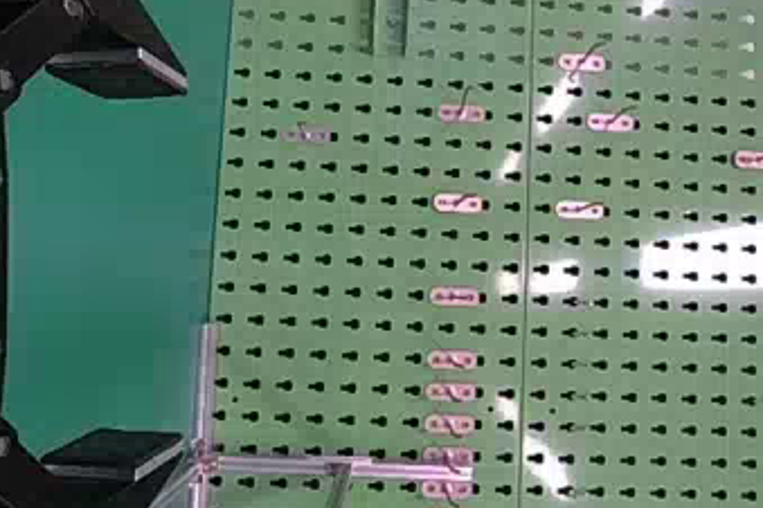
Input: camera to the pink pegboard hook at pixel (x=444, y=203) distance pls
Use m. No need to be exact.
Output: 0.78
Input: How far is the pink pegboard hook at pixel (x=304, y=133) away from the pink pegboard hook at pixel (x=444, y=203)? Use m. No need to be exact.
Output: 0.25
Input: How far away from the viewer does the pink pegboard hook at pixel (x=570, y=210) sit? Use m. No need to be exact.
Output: 0.79
